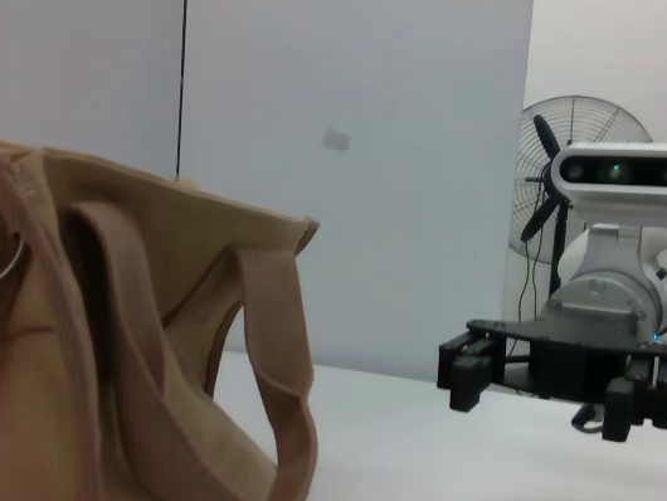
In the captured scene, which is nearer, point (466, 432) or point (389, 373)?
point (466, 432)

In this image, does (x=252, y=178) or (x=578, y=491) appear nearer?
(x=578, y=491)

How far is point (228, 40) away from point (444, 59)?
0.823 ft

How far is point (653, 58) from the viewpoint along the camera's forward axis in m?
1.95

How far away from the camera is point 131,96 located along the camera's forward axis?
82.6 centimetres

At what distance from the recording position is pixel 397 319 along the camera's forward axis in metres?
0.93

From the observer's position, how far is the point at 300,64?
2.964ft

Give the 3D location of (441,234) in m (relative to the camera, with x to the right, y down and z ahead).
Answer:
(0.128, -0.019, 0.913)

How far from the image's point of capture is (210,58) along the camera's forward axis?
2.984 ft

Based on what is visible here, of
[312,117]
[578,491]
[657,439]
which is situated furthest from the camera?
[312,117]

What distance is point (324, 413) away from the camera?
74.0 centimetres

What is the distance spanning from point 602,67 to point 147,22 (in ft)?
4.76

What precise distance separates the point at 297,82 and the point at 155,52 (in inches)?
6.48

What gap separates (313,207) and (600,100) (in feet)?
4.29

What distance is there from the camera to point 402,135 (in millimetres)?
906

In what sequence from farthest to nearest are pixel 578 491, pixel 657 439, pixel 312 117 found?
pixel 312 117
pixel 657 439
pixel 578 491

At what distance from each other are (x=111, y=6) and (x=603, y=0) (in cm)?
153.1

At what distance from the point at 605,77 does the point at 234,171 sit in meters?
1.36

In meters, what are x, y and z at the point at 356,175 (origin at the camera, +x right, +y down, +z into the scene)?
(0.028, -0.090, 0.923)

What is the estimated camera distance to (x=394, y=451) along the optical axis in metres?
0.65

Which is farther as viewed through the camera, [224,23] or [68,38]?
[224,23]

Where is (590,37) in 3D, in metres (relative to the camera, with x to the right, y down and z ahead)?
(0.649, -0.539, 1.972)

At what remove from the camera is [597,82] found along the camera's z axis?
6.497 ft
